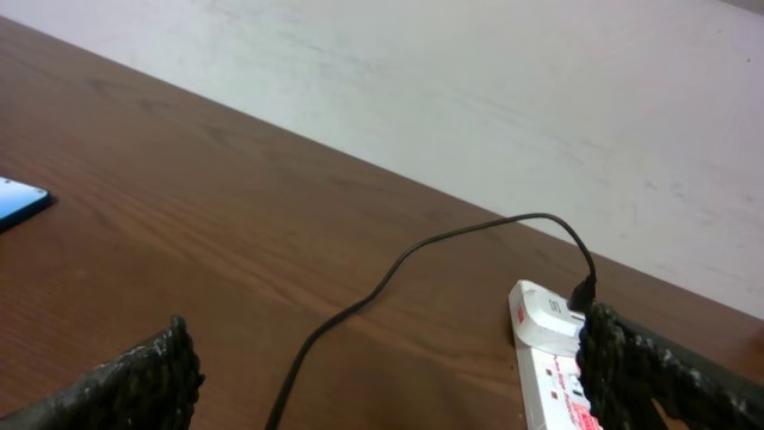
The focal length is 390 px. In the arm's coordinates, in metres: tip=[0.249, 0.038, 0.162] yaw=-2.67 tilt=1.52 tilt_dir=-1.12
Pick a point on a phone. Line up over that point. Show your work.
Phone: at (25, 198)
Where the gripper would land: below the picture
Gap right in the picture ~ -0.259 m
Gap up in the picture ~ 0.218 m
Picture right, in the arm's axes = (cos(yaw), sin(yaw)) = (cos(-2.67), sin(-2.67)) = (-0.891, -0.454)
Picture up, in the arm's axes = (-sin(yaw), cos(yaw)) = (0.454, -0.891)
Move = gap right * picture right + gap up * picture up = -0.259 * (-0.891, -0.454) + 0.218 * (0.454, -0.891) = (0.330, -0.077) m
Goal = tip + move = (0.249, 0.038) + (0.330, -0.077) = (0.579, -0.039) m
Distance to move = sqrt(0.330**2 + (-0.077)**2) = 0.339 m
Lined up to begin with (within 0.02 m)? 0.339 >= 0.02, so no
